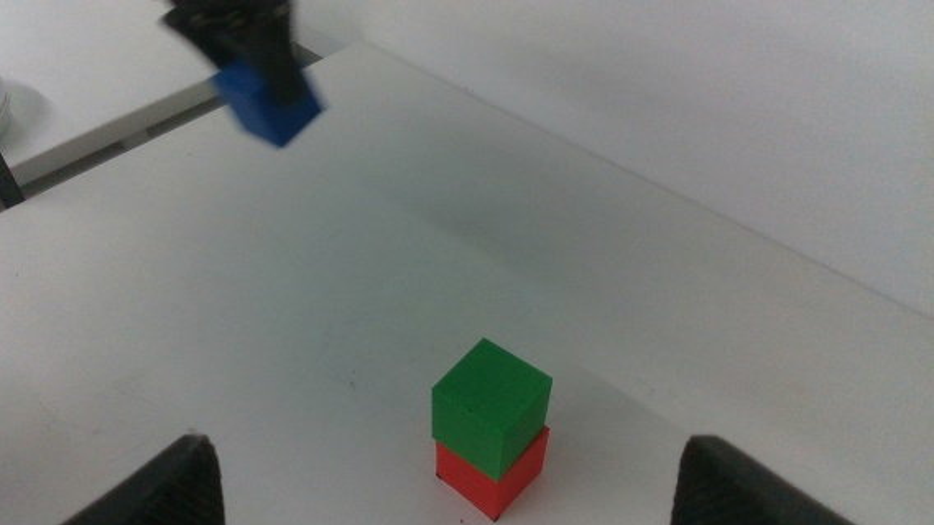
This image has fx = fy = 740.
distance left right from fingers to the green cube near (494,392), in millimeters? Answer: 40 mm right or so.
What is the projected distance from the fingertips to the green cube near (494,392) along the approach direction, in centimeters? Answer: 27 cm along the approach axis.
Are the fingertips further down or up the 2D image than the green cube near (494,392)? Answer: The fingertips are further down in the 2D image.
